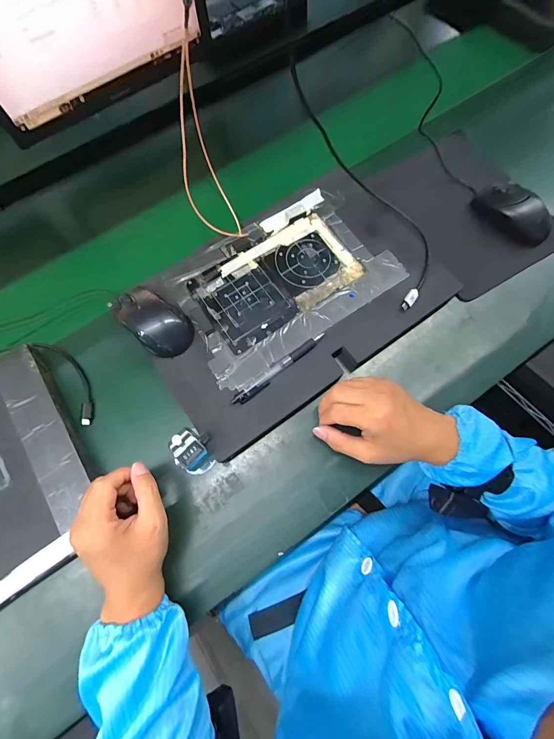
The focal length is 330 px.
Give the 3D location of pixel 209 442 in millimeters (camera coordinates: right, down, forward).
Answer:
(-77, 84, 373)

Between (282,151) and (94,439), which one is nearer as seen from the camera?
(94,439)

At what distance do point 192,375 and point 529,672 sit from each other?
36.7 centimetres

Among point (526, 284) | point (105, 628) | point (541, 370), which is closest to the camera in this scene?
point (105, 628)

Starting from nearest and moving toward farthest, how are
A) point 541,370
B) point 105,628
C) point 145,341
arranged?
point 105,628 < point 145,341 < point 541,370

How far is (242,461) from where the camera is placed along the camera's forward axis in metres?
0.393

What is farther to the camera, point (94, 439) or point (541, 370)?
point (541, 370)

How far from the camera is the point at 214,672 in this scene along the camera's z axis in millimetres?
615

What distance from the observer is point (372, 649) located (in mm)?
308

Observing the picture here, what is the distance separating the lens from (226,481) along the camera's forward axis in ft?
1.266

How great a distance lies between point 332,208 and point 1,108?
491mm

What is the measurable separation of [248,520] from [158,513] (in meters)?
0.106

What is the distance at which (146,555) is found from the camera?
0.307 meters

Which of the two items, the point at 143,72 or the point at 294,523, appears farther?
the point at 143,72

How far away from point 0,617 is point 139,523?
0.205 meters

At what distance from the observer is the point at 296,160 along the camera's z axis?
632 mm

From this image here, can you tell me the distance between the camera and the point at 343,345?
41.2 cm

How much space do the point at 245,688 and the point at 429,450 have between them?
63.0 cm

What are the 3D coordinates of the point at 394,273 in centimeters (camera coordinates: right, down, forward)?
(15.8, -12.9, 43.7)

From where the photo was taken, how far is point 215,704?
342mm

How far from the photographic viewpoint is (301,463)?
39.1 centimetres

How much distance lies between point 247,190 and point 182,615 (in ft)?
2.410

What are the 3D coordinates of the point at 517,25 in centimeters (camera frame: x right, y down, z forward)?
(47.0, -67.2, 63.8)
